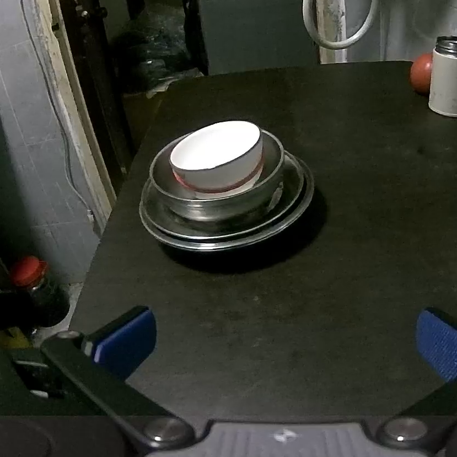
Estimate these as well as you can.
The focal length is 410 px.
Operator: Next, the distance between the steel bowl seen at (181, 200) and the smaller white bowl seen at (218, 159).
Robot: 4.8 centimeters
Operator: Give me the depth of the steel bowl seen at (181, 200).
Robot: 34.2 centimeters
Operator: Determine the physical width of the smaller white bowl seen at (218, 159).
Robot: 8.2 centimeters
